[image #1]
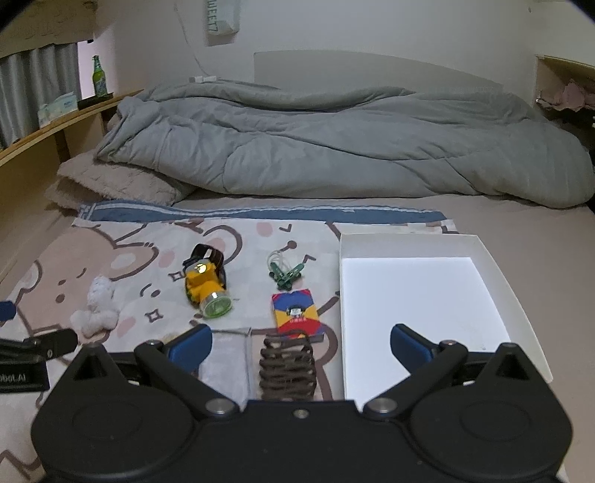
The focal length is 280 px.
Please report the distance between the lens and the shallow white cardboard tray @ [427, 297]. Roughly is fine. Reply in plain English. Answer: About 16 in.
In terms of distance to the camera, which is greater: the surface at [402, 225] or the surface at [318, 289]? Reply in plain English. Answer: That's the surface at [402, 225].
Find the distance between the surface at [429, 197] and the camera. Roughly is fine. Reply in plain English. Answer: 27 in, roughly.
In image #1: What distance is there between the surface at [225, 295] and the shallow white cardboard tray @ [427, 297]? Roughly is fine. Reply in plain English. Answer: About 12 in, straight-line.
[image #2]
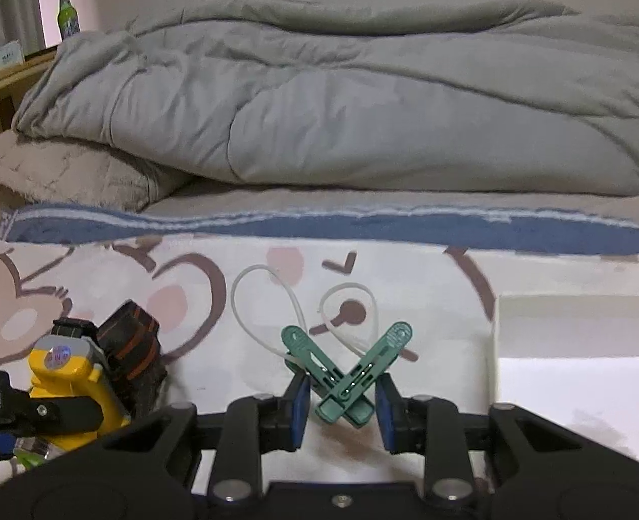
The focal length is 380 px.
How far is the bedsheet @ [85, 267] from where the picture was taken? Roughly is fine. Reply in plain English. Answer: Approximately 14 in.
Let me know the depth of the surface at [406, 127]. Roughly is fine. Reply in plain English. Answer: Depth: 16 in.
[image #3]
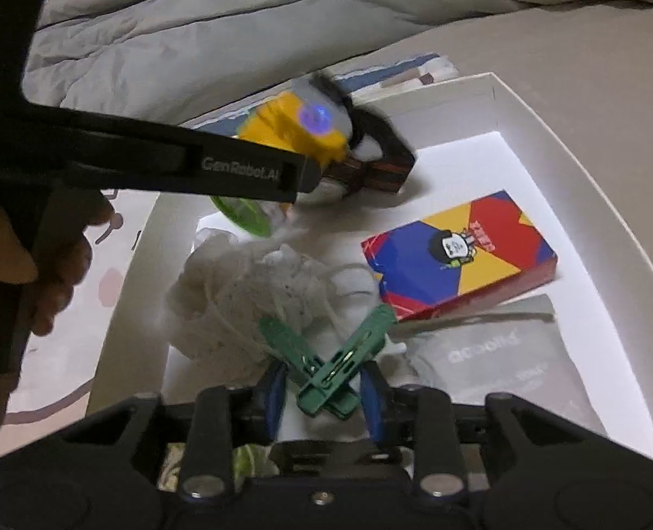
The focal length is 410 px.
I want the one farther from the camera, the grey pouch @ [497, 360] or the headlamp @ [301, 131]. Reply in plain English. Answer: The headlamp is deeper.
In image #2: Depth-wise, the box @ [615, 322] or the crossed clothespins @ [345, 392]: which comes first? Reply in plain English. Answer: Pretty sure it's the crossed clothespins.
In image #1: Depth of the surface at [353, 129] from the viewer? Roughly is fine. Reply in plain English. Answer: About 28 in.
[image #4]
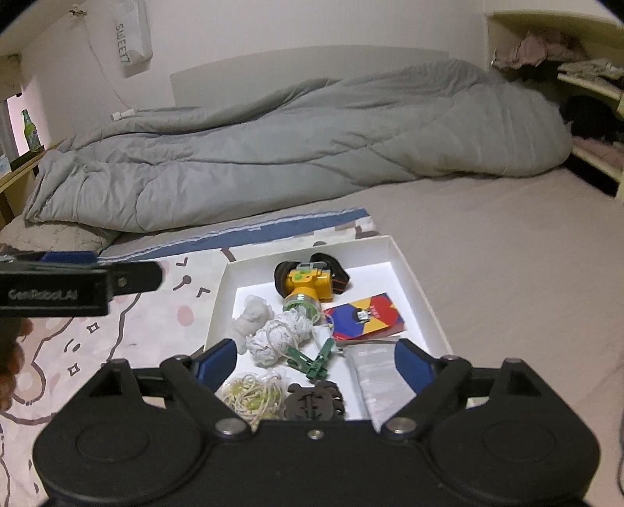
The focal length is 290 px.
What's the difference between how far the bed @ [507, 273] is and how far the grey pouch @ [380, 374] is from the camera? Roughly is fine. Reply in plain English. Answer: Close to 5 in.
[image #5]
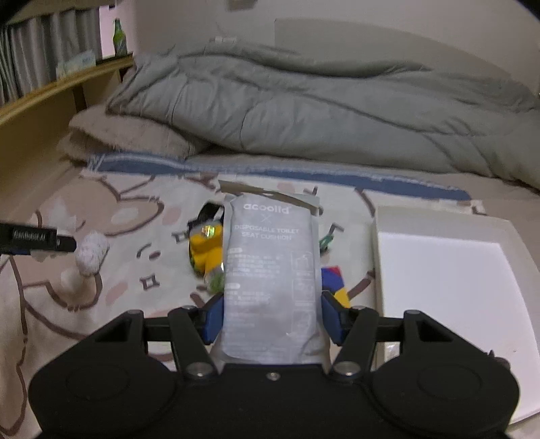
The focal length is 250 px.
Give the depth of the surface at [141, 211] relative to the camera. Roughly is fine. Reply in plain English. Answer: About 17 in from the camera.
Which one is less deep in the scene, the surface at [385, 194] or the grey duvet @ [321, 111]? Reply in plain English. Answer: The nearer one is the surface at [385, 194].
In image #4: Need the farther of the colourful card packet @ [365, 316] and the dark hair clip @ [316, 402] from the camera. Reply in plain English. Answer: the colourful card packet
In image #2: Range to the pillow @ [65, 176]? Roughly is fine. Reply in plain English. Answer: About 18 in.
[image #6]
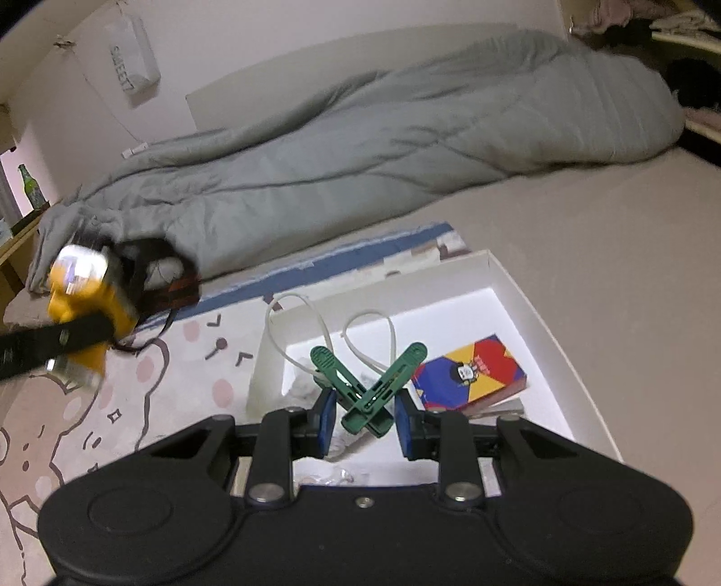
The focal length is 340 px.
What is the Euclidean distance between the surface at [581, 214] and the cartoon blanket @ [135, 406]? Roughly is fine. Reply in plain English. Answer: About 29 in, straight-line.
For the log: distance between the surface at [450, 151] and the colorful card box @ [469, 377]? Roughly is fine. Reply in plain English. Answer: Roughly 18 in in a straight line.
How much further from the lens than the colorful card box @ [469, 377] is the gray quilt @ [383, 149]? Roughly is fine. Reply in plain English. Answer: 12 in farther.
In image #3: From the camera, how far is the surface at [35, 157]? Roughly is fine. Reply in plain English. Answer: 4 in or so.
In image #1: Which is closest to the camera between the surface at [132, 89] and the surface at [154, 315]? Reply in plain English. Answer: I'd say the surface at [154, 315].
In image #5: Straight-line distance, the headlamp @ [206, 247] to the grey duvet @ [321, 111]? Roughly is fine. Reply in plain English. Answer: About 18 in apart.
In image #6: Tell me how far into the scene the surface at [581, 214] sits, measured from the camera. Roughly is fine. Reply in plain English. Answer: Close to 18 in.
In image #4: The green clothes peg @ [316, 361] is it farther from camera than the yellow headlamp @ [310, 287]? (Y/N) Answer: N.
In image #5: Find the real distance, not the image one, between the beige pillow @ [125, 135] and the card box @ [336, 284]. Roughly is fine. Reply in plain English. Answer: Roughly 24 in in a straight line.
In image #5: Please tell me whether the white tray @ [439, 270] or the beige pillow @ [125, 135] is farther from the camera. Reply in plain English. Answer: The farther one is the beige pillow.
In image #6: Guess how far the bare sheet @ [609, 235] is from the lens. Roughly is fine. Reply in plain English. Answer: Looks like 16 in.
